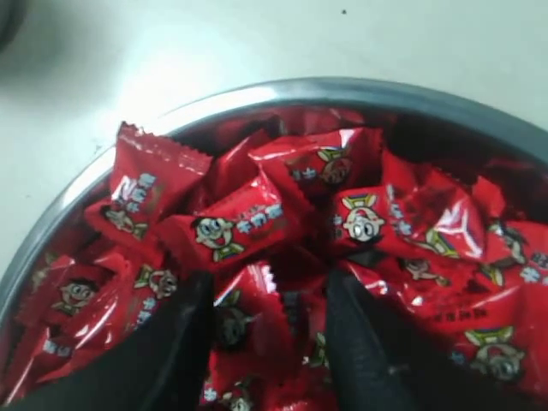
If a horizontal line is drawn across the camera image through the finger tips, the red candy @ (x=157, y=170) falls above it.
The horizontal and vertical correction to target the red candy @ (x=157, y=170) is 4 cm left and 3 cm up.
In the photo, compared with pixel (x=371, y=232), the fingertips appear lower.
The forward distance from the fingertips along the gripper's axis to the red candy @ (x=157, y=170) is 3 cm.
